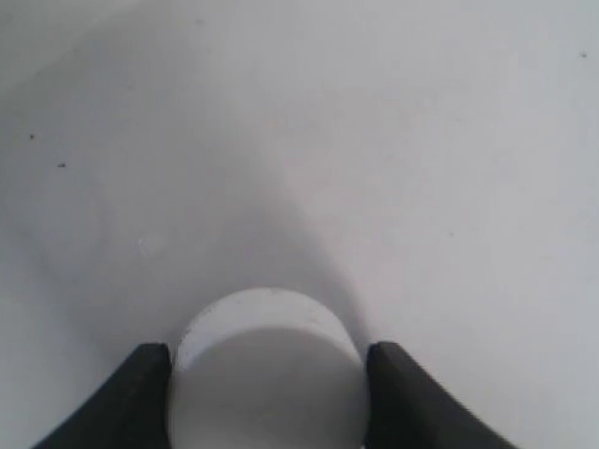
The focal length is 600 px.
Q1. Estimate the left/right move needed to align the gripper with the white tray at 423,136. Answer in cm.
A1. Centering the tool tip on the white tray at 423,136 calls for a sideways translation of 3.4 centimeters right.

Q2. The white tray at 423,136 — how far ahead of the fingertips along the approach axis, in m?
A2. Looking down the gripper's axis, the fingertips are behind the white tray at 423,136 by 0.031 meters.

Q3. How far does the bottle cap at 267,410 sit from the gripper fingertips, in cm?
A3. From the end effector fingertips to the bottle cap at 267,410 it is 0.7 centimeters.

